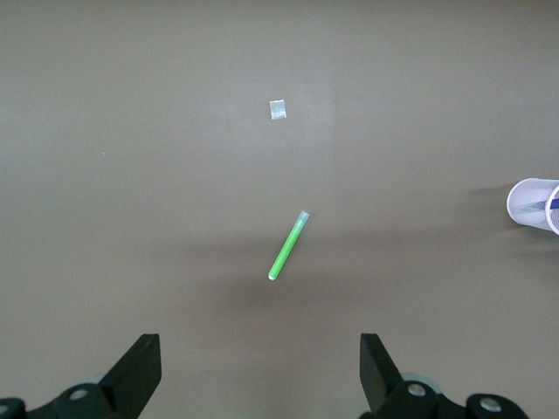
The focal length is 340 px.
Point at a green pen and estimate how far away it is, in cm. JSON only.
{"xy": [292, 239], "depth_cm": 57.8}
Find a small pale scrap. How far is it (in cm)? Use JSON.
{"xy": [276, 105], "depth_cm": 55.6}
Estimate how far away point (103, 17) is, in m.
0.537
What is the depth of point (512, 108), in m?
0.554
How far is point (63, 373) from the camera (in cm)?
62.6
